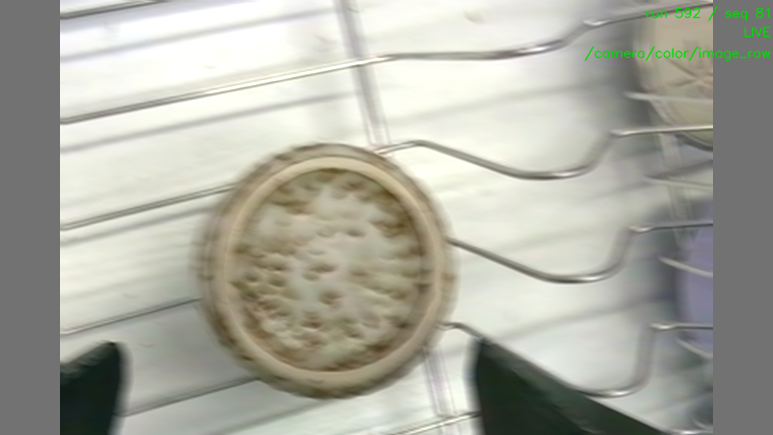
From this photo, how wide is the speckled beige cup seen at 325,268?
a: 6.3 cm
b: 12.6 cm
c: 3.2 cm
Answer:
a
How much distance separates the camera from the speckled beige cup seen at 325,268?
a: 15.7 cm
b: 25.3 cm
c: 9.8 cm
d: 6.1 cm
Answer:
a
